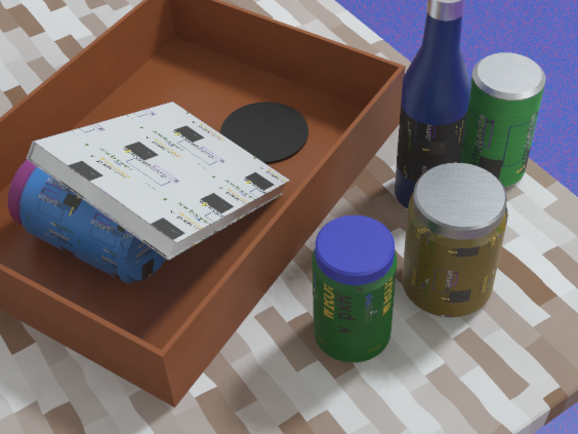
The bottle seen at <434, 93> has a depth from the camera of 772 mm.
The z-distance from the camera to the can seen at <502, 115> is 823 mm.
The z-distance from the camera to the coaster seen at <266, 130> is 954 mm.
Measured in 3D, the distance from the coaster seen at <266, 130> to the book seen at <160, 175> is 203 mm.
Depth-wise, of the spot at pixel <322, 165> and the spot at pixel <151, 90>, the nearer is the spot at pixel <322, 165>.
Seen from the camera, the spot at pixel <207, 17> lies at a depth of 1020 mm.
